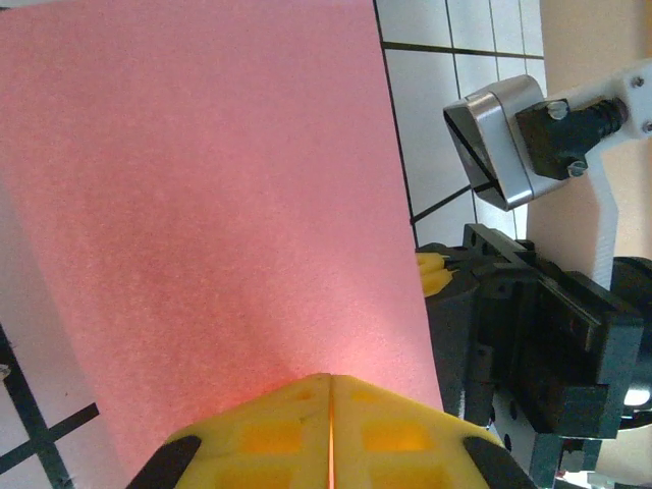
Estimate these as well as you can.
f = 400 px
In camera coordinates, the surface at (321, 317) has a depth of 0.158 meters.
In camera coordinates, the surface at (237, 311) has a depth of 0.138 meters.
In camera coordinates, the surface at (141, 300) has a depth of 0.115 meters.
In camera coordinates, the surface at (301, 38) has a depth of 0.168 meters.
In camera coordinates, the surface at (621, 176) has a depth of 0.545 meters.
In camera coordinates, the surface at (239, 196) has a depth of 0.140 meters.
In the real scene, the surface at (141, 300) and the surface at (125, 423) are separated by 0.035 meters, point to point.
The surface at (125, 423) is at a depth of 0.114 meters.
